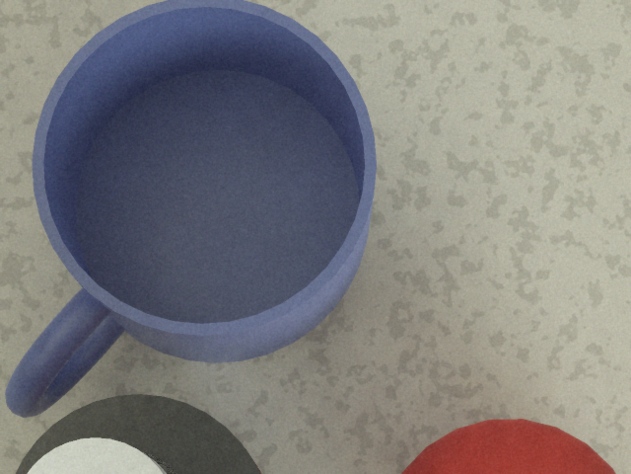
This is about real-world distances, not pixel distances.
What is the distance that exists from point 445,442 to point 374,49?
0.127 m

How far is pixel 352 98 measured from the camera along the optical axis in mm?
563

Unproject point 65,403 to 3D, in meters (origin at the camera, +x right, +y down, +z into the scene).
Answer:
(-0.072, 0.048, 0.629)

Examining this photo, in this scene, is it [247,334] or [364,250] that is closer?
[247,334]

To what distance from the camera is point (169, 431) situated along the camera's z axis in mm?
468

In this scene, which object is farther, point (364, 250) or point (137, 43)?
point (364, 250)

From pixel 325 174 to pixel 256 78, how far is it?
0.035m

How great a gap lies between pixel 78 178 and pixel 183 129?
3.4 cm

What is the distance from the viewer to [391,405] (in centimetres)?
62.8

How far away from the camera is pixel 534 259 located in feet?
2.081

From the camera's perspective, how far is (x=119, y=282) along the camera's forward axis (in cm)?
63.0

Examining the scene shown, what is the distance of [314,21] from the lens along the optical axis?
0.645m

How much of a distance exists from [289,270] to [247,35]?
0.076 m

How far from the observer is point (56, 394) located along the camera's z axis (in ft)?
1.960

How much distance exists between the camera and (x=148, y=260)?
63.1 centimetres

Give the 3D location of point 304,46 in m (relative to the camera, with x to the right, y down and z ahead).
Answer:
(-0.003, -0.050, 0.572)
